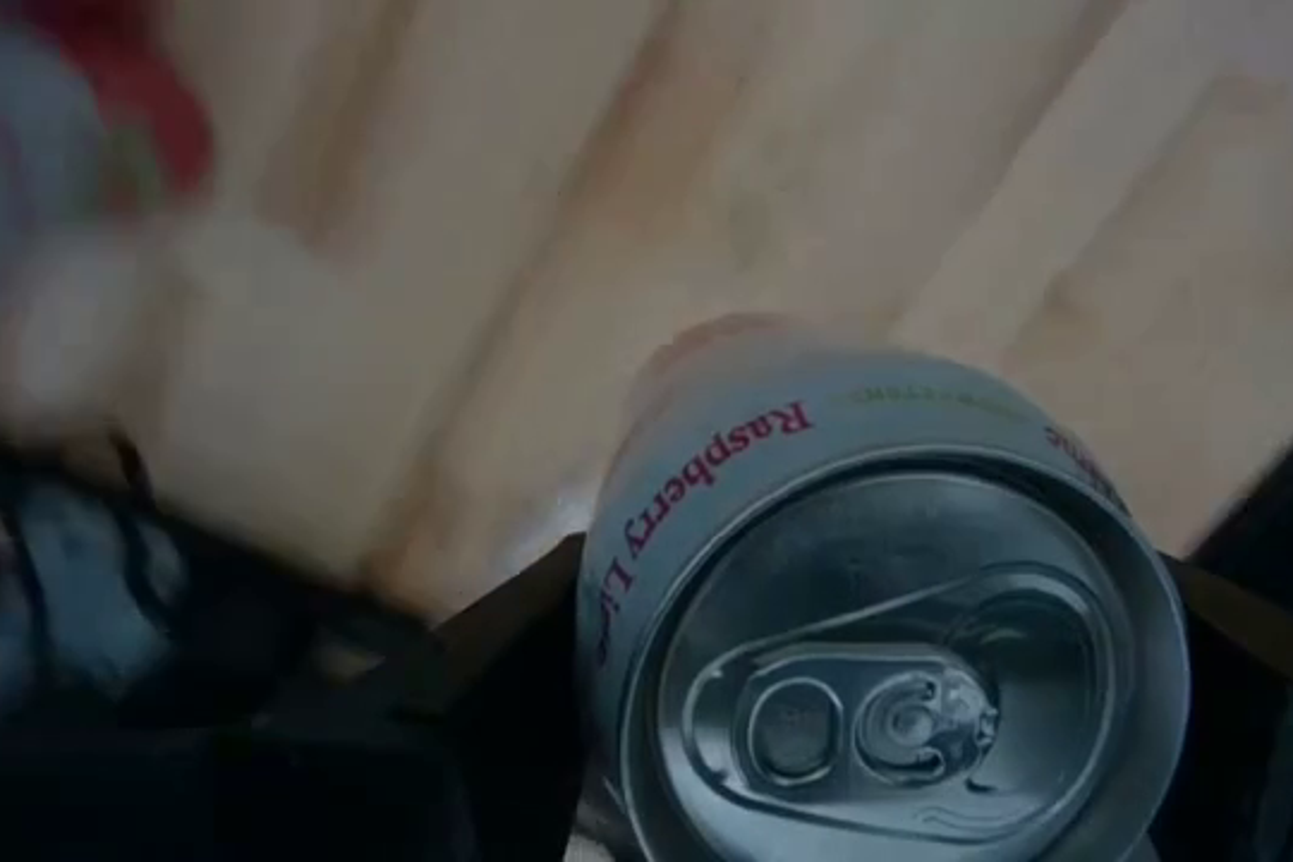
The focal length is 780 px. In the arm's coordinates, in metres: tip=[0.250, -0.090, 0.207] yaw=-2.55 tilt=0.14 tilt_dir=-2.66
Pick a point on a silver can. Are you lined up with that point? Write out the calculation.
Silver can: pixel (884, 674)
Spot straight below the gripper: (826, 573)
Error right in the picture ≈ -0.003 m
Error up in the picture ≈ 0.012 m, after correcting for the viewing angle (in raw pixels, the point is below the landing spot)
Picture right, in the arm's axes = (cos(yaw), sin(yaw)) = (cos(-2.55), sin(-2.55)) = (-0.830, -0.558)
Picture up, in the arm's axes = (-sin(yaw), cos(yaw)) = (0.558, -0.830)
Move = error right * picture right + error up * picture up = -0.003 * (-0.830, -0.558) + 0.012 * (0.558, -0.830) = (0.009, -0.008) m
Goal = tip + move = (0.250, -0.090) + (0.009, -0.008) = (0.259, -0.098) m
Distance to move = sqrt(0.009^2 + (-0.008)^2) = 0.012 m
Lined up (within 0.02 m)? 0.012 < 0.02, so yes
